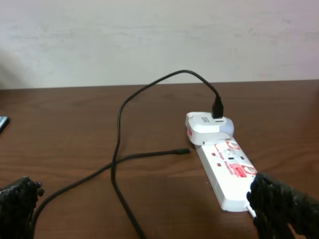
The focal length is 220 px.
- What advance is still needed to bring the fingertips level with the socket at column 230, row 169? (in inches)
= 6.7
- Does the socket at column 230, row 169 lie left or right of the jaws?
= right
